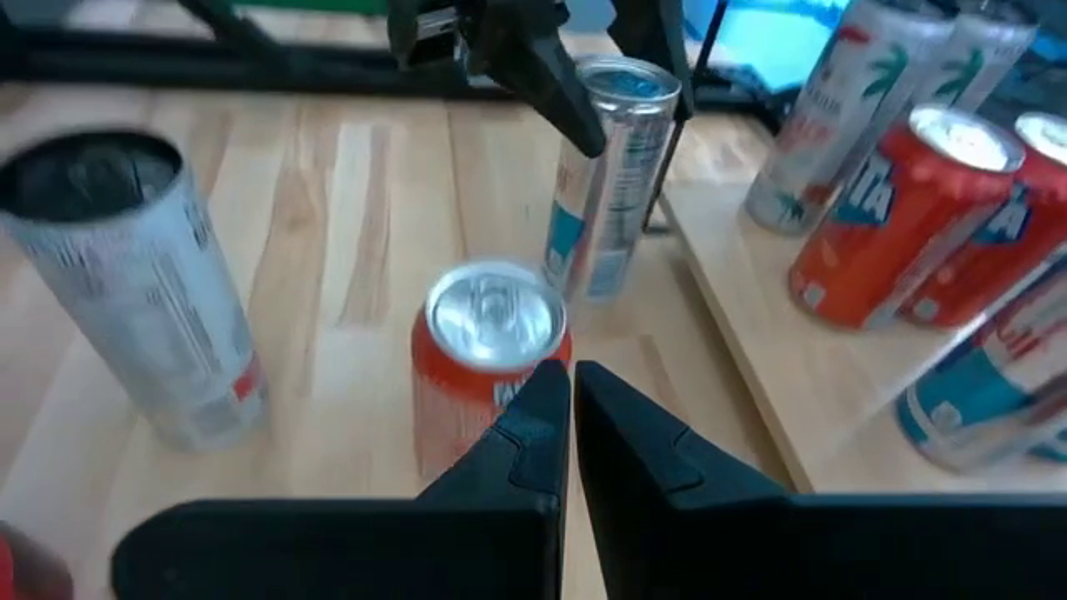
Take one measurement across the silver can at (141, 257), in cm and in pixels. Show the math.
Real size ≈ 15.4 cm
Edges: (54, 138), (259, 418)
Size in the image = √((259 - 54)² + (418 - 138)²) = 347 px
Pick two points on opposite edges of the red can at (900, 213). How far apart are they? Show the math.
Real size ≈ 6.4 cm
Edges: (857, 172), (946, 258)
Size in the image = √((946 - 857)² + (258 - 172)²) = 124 px
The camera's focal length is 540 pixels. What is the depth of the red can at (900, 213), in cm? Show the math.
Distance = focal length · real size / size in the image = 540 · 6.4 / 124 = 27.9 cm
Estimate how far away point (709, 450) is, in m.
0.069
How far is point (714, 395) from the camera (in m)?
0.346
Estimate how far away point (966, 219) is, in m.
0.265
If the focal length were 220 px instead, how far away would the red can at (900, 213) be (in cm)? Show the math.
Distance = focal length · real size / size in the image = 220 · 6.4 / 124 = 11.4 cm
